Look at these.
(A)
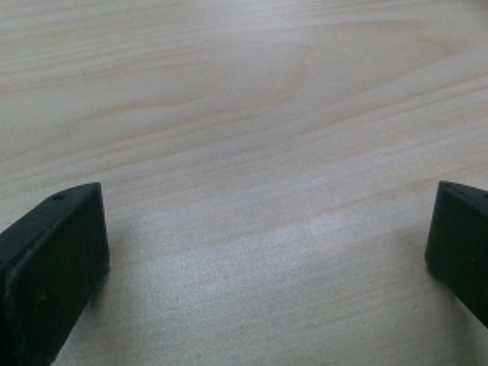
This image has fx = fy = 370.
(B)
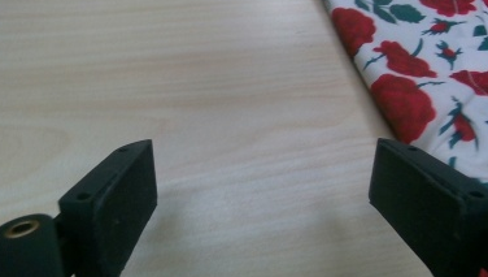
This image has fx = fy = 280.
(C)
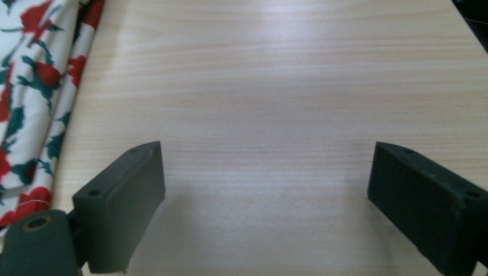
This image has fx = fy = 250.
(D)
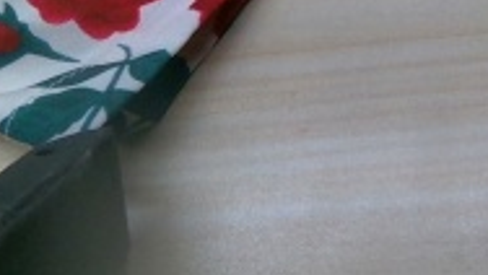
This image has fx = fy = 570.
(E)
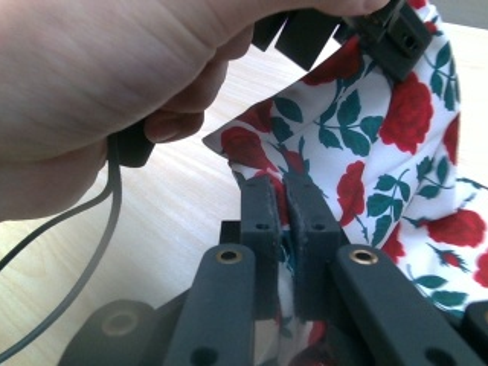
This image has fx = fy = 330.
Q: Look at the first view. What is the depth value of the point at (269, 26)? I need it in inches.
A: Around 5.6 inches.
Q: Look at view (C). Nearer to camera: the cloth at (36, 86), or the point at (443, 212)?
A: The point at (443, 212).
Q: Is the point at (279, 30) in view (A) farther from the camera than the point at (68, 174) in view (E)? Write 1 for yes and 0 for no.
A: 1
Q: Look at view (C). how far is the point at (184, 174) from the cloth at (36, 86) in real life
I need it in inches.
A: Around 3.3 inches.
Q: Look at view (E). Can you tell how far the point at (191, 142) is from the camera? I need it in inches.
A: Around 11.8 inches.
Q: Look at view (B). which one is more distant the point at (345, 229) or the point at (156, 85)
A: The point at (156, 85).
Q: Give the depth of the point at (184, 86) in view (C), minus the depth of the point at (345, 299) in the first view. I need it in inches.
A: 1.6 inches.
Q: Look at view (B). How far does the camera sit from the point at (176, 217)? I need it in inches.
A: Around 4.4 inches.
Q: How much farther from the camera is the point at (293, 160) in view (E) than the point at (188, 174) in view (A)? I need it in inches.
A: 1.0 inches.
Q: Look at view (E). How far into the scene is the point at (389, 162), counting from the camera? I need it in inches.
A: Around 6.1 inches.
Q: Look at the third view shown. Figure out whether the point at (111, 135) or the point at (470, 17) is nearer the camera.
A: The point at (111, 135).
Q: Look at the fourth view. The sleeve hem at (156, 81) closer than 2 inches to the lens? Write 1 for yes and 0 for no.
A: 0
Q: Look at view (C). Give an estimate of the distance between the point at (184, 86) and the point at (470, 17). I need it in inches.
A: Around 7.4 inches.
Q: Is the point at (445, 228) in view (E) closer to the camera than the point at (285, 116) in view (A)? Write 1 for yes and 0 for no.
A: 0
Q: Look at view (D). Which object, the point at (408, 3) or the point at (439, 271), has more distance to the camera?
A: The point at (408, 3).
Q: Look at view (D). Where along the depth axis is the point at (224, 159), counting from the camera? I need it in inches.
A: Around 4.2 inches.
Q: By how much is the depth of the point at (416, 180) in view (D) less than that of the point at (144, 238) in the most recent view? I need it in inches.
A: 5.0 inches.
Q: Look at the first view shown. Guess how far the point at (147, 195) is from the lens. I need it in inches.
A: Around 4.2 inches.
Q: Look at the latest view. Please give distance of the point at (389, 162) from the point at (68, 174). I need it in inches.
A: Around 5.3 inches.
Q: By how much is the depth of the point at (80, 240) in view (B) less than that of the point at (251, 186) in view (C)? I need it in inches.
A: 1.8 inches.
